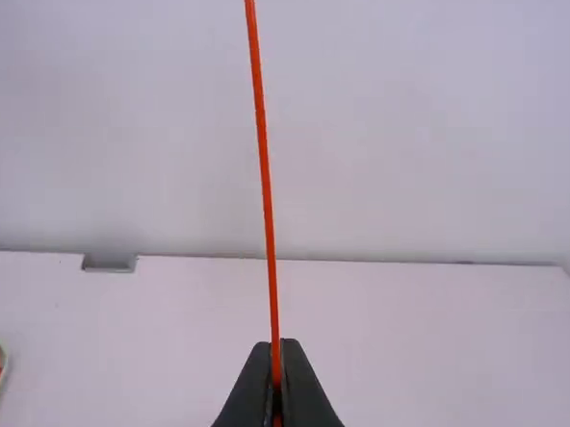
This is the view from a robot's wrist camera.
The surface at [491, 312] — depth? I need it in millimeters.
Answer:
About 582 millimeters.
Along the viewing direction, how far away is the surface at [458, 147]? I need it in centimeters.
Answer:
About 52.5 centimeters.
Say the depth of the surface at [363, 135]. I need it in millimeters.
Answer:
About 483 millimeters.
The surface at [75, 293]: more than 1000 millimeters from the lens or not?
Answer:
No.
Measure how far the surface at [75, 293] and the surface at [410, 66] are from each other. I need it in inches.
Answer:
About 18.7 inches.
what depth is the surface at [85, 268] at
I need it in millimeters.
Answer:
About 473 millimeters.
